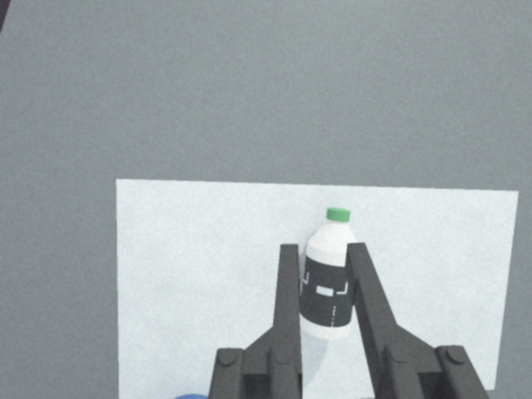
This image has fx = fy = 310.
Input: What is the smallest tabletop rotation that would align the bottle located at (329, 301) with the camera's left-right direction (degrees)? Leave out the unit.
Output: 84
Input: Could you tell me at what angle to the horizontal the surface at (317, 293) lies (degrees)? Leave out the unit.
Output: 41
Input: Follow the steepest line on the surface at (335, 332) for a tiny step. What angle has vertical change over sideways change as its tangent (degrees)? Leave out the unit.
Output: 9
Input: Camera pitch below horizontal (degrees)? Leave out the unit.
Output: 80
